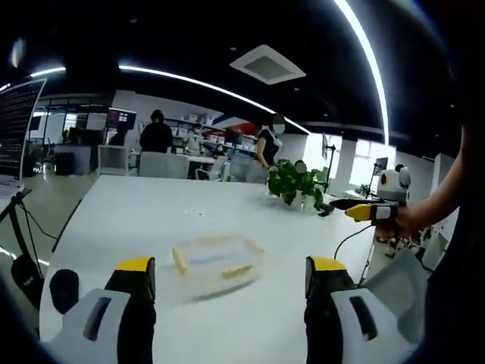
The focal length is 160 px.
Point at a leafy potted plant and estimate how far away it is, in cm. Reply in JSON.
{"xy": [289, 183], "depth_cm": 86.9}
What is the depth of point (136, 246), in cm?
32.6
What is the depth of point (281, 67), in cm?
203.2
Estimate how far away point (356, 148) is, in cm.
438.1
